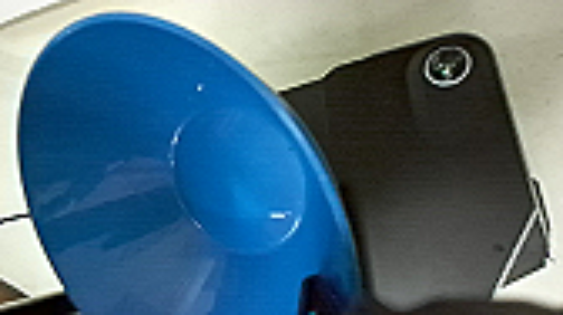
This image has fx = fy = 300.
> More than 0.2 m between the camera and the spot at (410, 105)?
Yes
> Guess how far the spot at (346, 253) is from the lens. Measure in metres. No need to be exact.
By my estimate, the spot at (346, 253) is 0.11 m from the camera.
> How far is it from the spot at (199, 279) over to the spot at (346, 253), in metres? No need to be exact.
Straight-line distance, the spot at (199, 279) to the spot at (346, 253): 0.12 m.
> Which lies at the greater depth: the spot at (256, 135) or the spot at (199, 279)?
Of the pair the spot at (256, 135) and the spot at (199, 279), the one farther out is the spot at (199, 279).
